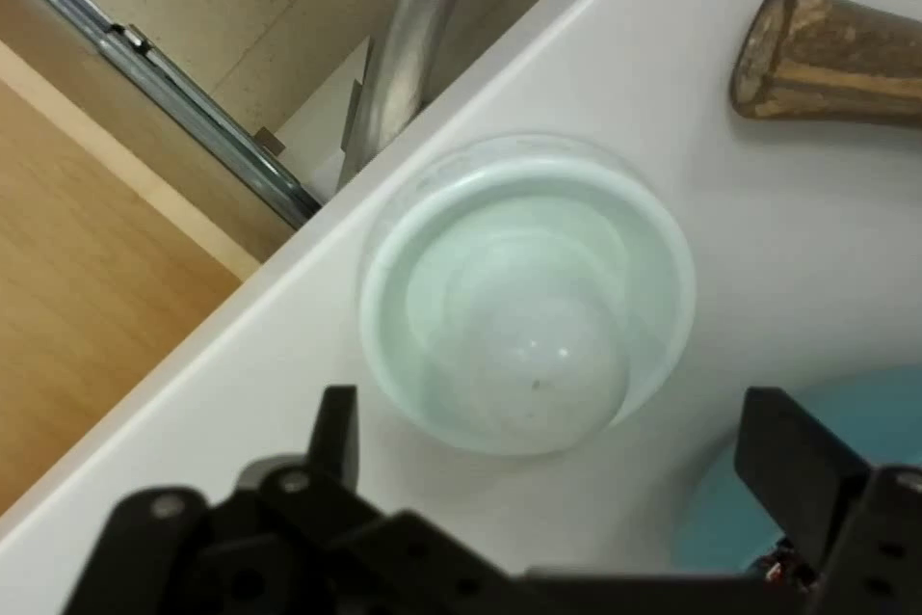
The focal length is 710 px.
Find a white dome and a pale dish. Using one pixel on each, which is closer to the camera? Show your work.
White dome: pixel (542, 370), depth ≈ 18.3 cm
Pale dish: pixel (423, 321), depth ≈ 22.6 cm
Depths: 18.3 < 22.6
Closer to the camera: white dome
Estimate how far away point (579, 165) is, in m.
0.192
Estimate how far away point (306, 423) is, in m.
0.259
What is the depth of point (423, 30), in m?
0.281
